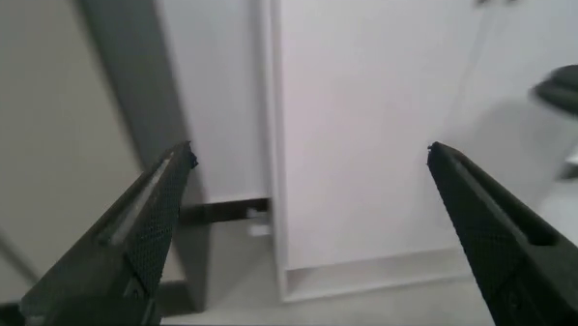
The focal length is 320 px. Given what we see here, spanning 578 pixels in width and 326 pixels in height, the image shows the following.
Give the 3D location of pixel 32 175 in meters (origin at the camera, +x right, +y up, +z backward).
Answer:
(-0.308, -0.015, -0.376)

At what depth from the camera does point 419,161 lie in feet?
1.48

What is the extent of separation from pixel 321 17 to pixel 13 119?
1.099 ft

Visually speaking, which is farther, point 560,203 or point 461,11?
point 560,203

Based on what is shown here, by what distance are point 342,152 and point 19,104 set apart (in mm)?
363

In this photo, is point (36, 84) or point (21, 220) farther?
point (21, 220)

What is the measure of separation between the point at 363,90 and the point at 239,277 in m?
0.53

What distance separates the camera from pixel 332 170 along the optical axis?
43.8 centimetres

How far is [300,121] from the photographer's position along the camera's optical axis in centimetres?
37.7

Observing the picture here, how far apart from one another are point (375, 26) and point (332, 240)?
1.166 ft

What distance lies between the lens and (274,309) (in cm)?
66.2

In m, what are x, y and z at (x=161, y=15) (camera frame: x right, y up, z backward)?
(-0.206, 0.239, -0.512)

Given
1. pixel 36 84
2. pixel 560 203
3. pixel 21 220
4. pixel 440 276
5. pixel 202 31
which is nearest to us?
pixel 36 84

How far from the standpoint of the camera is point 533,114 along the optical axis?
1.386 ft

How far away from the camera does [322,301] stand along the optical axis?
675 mm

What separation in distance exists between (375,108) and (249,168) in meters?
0.42

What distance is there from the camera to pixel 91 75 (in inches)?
12.27

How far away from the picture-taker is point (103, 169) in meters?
0.39

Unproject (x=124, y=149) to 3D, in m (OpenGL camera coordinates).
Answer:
(-0.193, 0.016, -0.371)

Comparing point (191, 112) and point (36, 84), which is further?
point (191, 112)

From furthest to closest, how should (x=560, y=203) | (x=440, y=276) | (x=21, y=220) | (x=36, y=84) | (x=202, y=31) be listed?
(x=560, y=203) → (x=440, y=276) → (x=202, y=31) → (x=21, y=220) → (x=36, y=84)

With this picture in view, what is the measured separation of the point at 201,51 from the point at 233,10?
0.09 m

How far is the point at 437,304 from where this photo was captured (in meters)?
0.67
